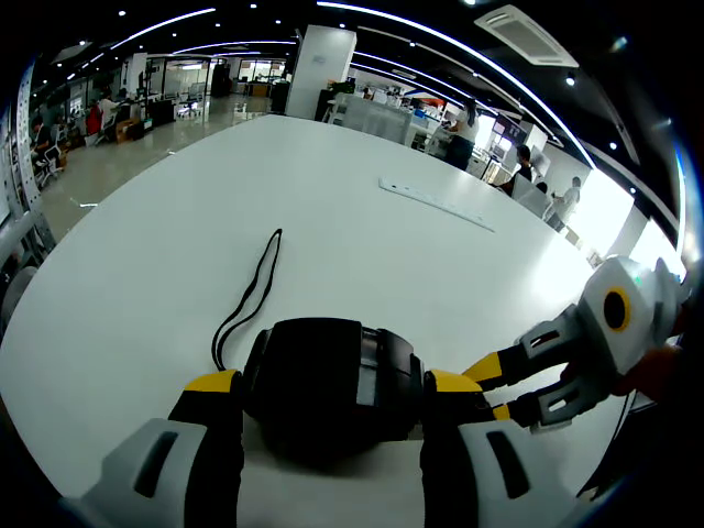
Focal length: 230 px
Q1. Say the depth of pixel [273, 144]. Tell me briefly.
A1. Depth: 48.2 centimeters.

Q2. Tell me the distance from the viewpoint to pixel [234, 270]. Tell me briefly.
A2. 19.8 centimeters or so.

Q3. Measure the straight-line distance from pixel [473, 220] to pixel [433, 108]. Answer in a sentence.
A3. They're about 594.1 centimeters apart.

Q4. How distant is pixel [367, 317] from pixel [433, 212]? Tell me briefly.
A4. Straight line: 30.4 centimeters.

